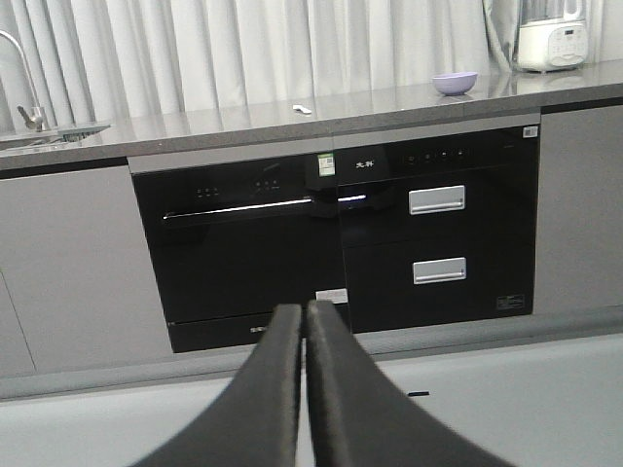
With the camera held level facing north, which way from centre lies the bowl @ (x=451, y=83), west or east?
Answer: East
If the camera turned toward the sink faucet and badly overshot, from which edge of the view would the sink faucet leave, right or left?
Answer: Right
